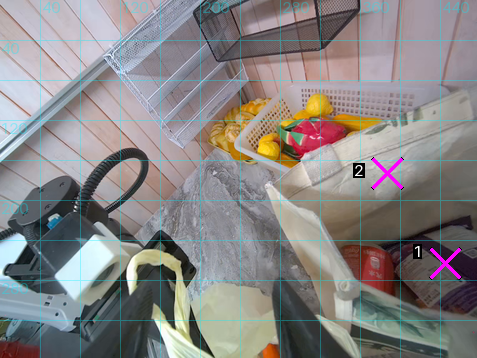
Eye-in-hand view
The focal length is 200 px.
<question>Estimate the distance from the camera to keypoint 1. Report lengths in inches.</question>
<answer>10.1</answer>
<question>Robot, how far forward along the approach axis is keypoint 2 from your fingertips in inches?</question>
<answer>5.5</answer>
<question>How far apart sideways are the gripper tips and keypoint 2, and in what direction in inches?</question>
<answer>right by 8.0</answer>
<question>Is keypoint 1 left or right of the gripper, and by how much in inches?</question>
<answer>right by 11.9</answer>
